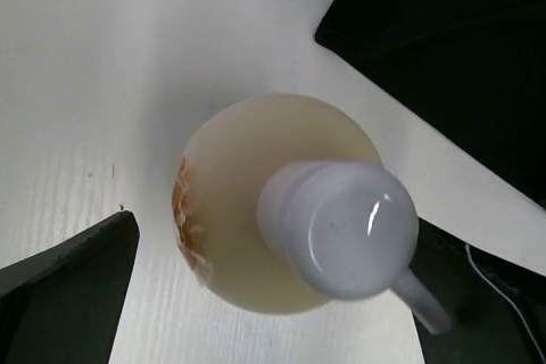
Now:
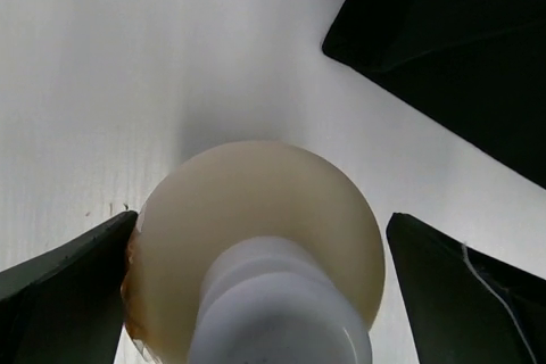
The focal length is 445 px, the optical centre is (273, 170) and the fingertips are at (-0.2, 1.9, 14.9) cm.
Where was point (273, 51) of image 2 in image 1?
[271, 37]
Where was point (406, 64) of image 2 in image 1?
[394, 51]
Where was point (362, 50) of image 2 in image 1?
[351, 39]
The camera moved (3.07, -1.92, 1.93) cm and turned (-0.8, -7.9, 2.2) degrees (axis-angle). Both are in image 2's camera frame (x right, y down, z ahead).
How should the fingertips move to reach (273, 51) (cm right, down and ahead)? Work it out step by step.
In image 1: (271, 37)
Lens distortion: small
With the camera's turn undone = (271, 37) rotated by (0.8, 7.9, -2.2) degrees = (328, 28)
Parallax in x = 328 - 273 = 55 px
Pixels from centre = 328 - 273 = 55 px
Depth = (focal length × move right - pixels from centre × move ahead) / parallax = (445 × 3.07 - 55 × 1.93) / 55 = (1366.15 - 106.15) / 55 = 1260 / 55 = 22.9 cm
Right of the camera = (x - centre x) × depth / focal length = (273 - 273) × 22.9 / 445 = 0.0 cm
Down from the camera = (y - centre y) × depth / focal length = (51 - 170) × 22.9 / 445 = -6.1 cm
Offset = (right, down, depth) - fingertips = (0.0, -6.1, 22.9) - (-0.2, 1.9, 14.9) = (0.2, -8.0, 8.0) cm
Between the fingers? no
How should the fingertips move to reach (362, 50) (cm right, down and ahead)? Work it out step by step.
In image 1: (351, 39)
Lens distortion: small
With the camera's turn undone = (351, 39) rotated by (0.8, 7.9, -2.2) degrees = (411, 23)
Parallax in x = 411 - 362 = 49 px
Pixels from centre = 411 - 273 = 138 px
Depth = (focal length × move right - pixels from centre × move ahead) / parallax = (445 × 3.07 - 138 × 1.93) / 49 = (1366.15 - 266.34) / 49 = 1099.81 / 49 = 22.4 cm
Right of the camera = (x - centre x) × depth / focal length = (362 - 273) × 22.4 / 445 = 4.5 cm
Down from the camera = (y - centre y) × depth / focal length = (50 - 170) × 22.4 / 445 = -6.0 cm
Offset = (right, down, depth) - fingertips = (4.5, -6.0, 22.4) - (-0.2, 1.9, 14.9) = (4.7, -7.9, 7.5) cm
Between the fingers? no
